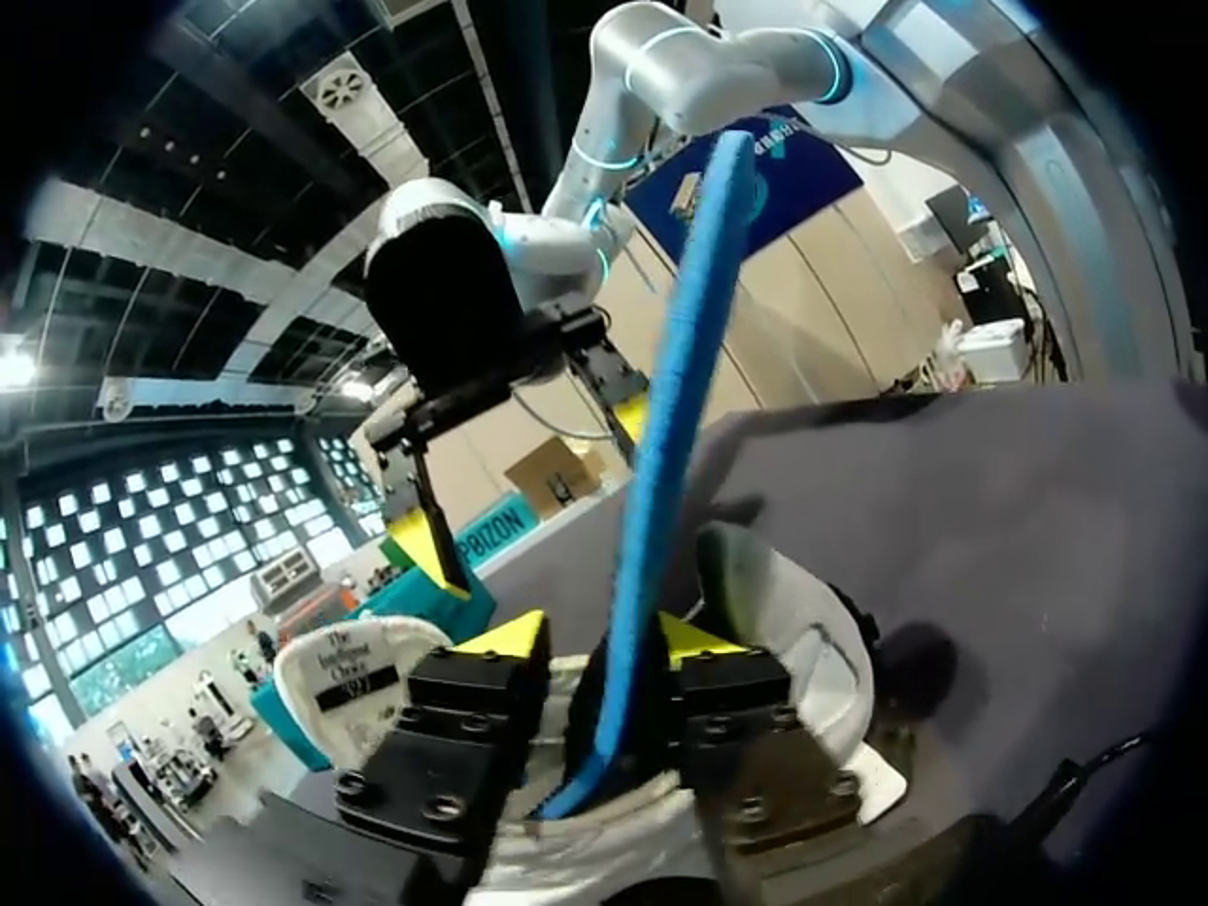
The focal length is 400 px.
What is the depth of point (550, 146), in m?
5.343
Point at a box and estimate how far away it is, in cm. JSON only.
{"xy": [552, 476], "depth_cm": 154.2}
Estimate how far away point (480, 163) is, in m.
5.299
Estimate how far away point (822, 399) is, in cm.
210.3
